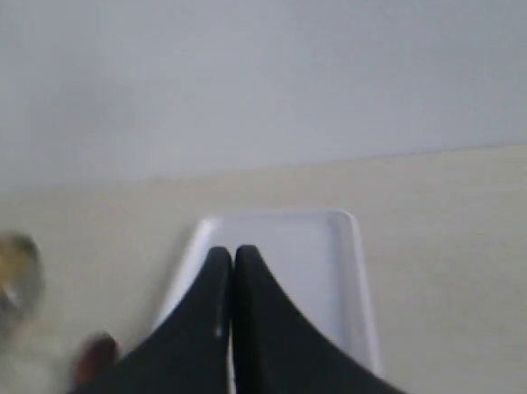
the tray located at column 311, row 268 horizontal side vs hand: right
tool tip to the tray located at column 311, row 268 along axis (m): 0.298
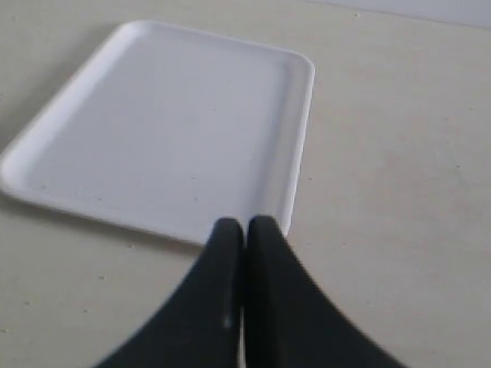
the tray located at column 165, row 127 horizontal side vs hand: left
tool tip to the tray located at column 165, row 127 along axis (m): 0.294
